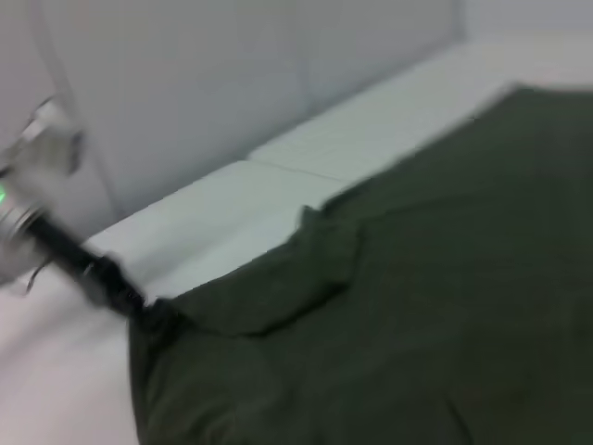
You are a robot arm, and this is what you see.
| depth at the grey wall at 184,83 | 93.4 centimetres |
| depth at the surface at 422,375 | 40.1 centimetres |
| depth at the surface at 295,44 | 102.6 centimetres |
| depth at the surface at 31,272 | 81.2 centimetres |
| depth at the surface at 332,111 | 107.3 centimetres |
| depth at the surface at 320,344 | 47.0 centimetres |
